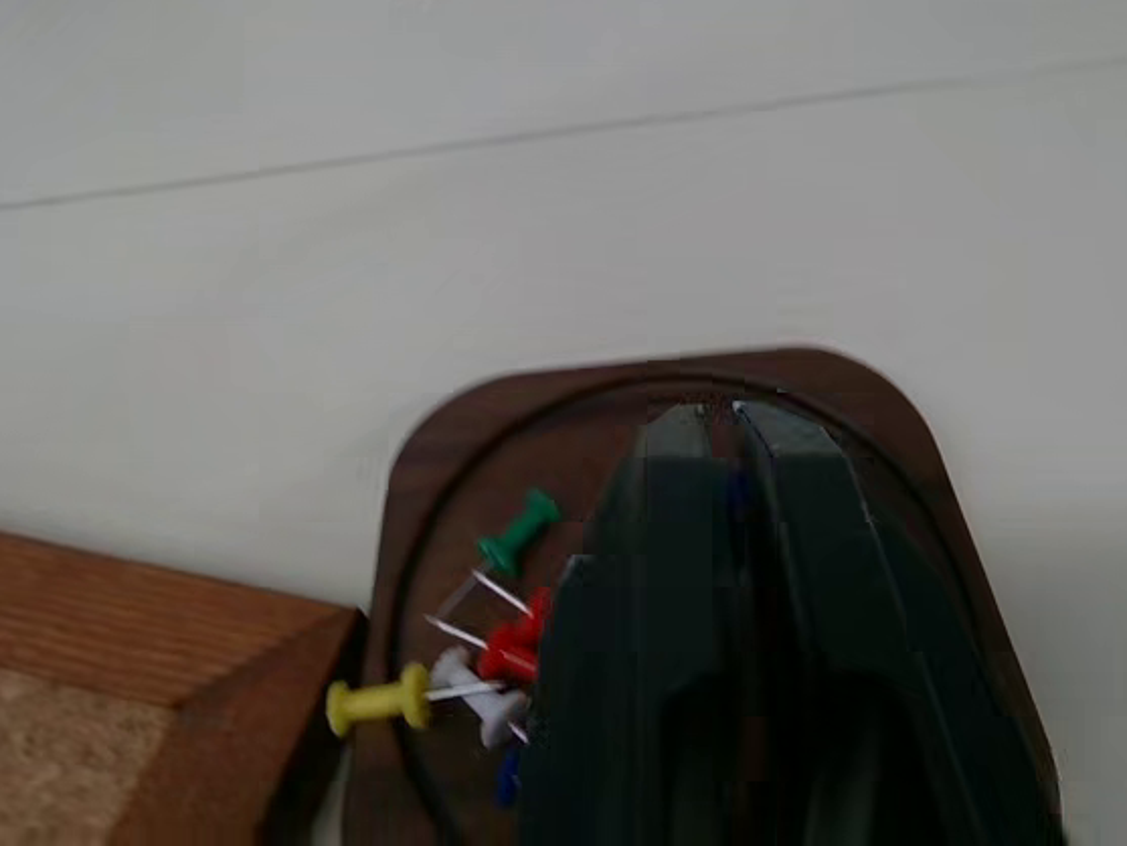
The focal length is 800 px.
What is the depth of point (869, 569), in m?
0.063
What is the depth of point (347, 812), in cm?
10.9
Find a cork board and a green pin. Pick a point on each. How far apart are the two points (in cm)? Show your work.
Cork board: at (164, 689), depth ~ 11.7 cm
Green pin: at (506, 547), depth ~ 13.1 cm
Gap in the image plane ~ 5.2 cm
Depth gap = 13.1 - 11.7 = 1.4 cm
Straight-line distance = sqrt(gap in the image plane**2 + depth gap**2) = sqrt(5.2**2 + 1.4**2) = 5.4 cm
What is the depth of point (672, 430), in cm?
8.4
